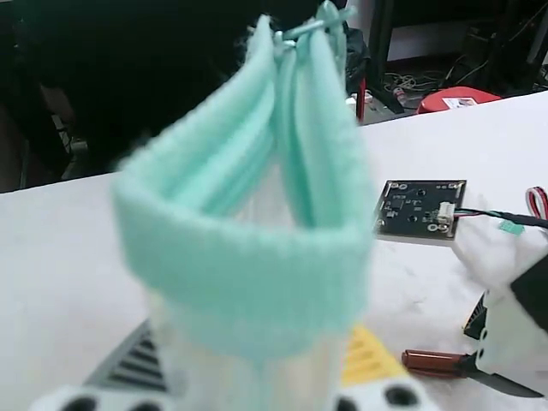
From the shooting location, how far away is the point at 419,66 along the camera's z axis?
2.115 metres

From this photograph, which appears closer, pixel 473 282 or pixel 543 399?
pixel 543 399

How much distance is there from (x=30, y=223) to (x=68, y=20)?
254mm

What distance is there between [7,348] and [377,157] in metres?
0.425

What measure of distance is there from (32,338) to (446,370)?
0.305 metres

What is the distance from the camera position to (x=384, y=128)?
0.555 m

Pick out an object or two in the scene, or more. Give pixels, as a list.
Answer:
- mint pouch [241, 248]

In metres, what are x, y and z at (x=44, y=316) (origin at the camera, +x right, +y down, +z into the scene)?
(-0.188, 0.091, 0.319)

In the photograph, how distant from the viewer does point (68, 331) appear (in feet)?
1.005

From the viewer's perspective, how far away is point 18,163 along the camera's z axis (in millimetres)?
1286

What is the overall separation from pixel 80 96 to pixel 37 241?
27.0 cm

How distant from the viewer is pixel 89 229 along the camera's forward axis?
0.406 metres

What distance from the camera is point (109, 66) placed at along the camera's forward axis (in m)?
0.532

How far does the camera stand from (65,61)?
522 mm

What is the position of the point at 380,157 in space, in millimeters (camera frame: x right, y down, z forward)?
(136, -61, 493)

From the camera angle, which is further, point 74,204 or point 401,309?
point 74,204

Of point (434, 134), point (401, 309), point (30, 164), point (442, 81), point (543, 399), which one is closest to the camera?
point (543, 399)

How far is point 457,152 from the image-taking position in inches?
19.53
